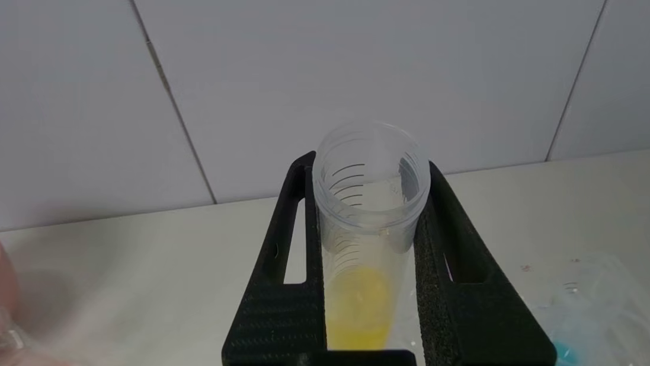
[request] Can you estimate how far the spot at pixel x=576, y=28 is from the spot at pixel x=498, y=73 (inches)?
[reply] 3.0 in
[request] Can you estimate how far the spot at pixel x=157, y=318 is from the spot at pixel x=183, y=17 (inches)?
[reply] 10.7 in
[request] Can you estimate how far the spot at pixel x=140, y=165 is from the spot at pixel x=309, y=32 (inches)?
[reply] 9.2 in
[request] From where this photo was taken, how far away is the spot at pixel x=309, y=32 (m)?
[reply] 0.333 m
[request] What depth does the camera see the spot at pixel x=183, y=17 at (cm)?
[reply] 31.7 cm
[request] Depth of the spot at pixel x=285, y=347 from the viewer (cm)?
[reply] 6.8 cm
